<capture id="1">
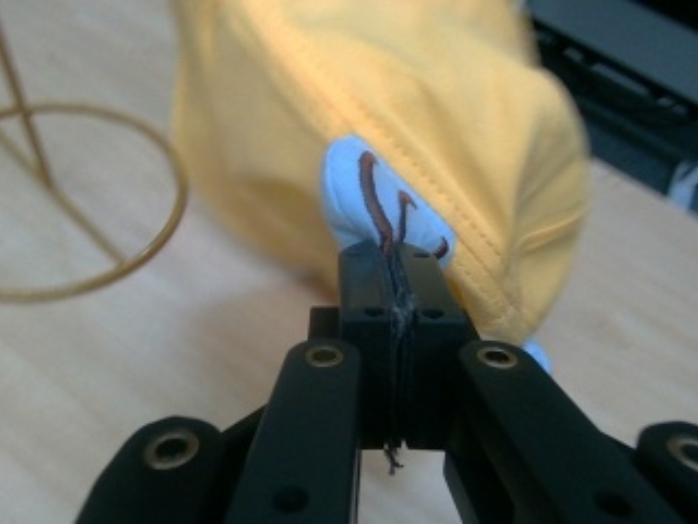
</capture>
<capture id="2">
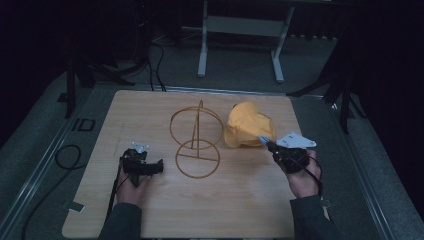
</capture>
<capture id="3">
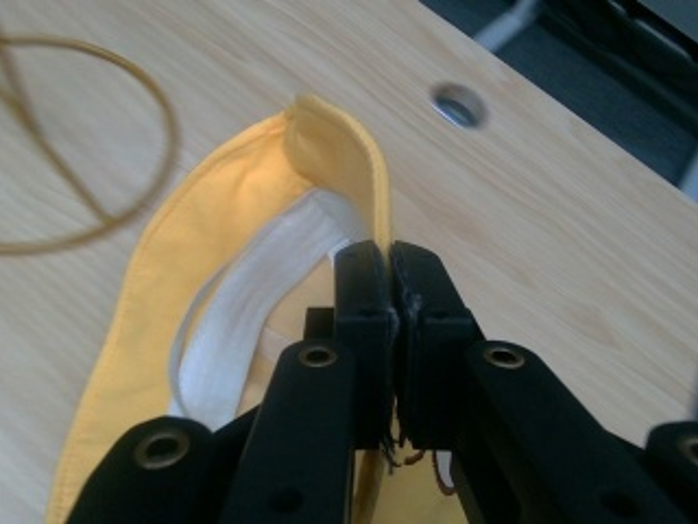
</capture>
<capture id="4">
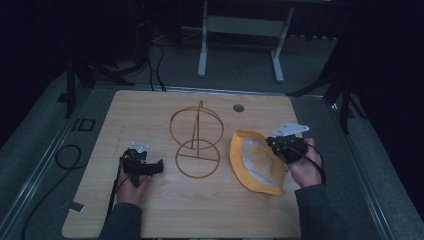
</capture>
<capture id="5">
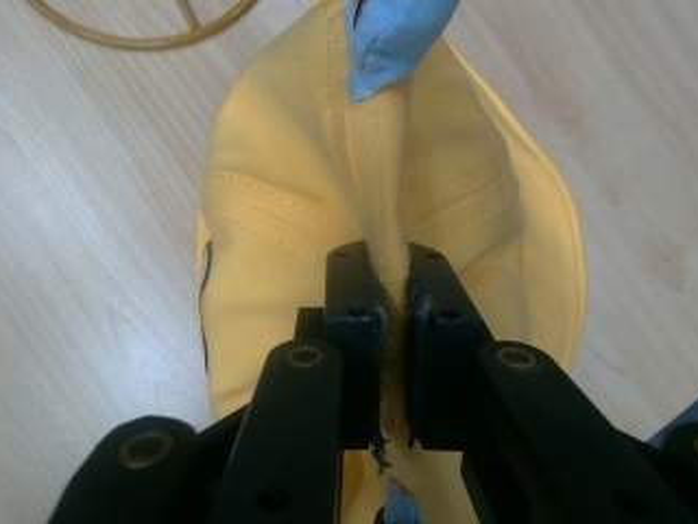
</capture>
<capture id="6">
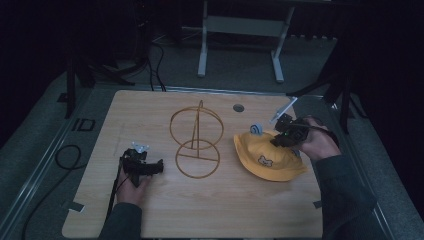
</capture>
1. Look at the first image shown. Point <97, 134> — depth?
Estimated at 32.1 centimetres.
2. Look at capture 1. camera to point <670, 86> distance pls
It's roughly 158.9 centimetres from the lens.
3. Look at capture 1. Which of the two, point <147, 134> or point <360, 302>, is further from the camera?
Point <147, 134>, I'd say.
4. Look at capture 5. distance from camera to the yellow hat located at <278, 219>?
The depth is 12.7 centimetres.
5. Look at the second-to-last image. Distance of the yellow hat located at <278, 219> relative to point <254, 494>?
Straight line: 8.7 centimetres.
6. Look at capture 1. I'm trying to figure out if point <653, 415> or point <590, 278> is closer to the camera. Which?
Point <653, 415>.
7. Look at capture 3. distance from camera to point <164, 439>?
I'd estimate 5.8 centimetres.
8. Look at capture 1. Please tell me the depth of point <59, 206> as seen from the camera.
Roughly 28.2 centimetres.
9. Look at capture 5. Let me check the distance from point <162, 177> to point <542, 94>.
Estimated: 23.0 centimetres.
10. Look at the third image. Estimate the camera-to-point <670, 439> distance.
5.8 centimetres, roughly.
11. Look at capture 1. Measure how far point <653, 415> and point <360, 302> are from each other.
About 30.0 centimetres, straight-line.
